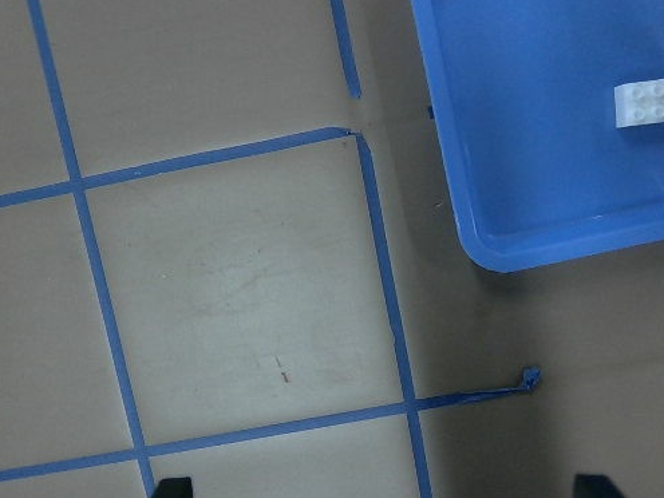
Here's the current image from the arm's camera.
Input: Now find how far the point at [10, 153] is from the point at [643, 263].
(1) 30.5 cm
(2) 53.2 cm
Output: (2) 53.2 cm
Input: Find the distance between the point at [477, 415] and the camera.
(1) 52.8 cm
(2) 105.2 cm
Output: (1) 52.8 cm
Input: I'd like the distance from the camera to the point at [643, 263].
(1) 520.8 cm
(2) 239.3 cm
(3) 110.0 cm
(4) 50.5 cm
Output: (4) 50.5 cm
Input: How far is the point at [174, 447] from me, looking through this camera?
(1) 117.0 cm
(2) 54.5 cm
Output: (2) 54.5 cm
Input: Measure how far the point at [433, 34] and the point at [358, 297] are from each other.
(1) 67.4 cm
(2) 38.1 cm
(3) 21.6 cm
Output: (3) 21.6 cm
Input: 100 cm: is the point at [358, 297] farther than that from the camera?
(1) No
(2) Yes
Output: (1) No
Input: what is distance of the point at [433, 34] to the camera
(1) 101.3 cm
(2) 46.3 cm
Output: (2) 46.3 cm
